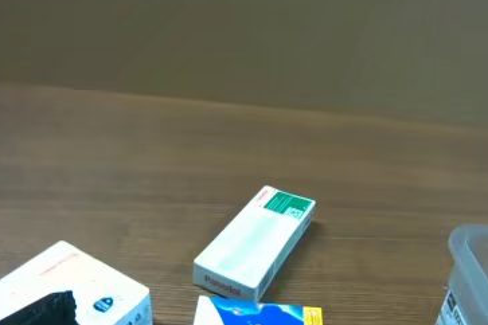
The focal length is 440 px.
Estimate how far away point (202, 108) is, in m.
0.584
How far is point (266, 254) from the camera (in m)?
0.318
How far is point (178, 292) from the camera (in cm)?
30.9
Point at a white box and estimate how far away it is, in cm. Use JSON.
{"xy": [237, 266], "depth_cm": 30.5}
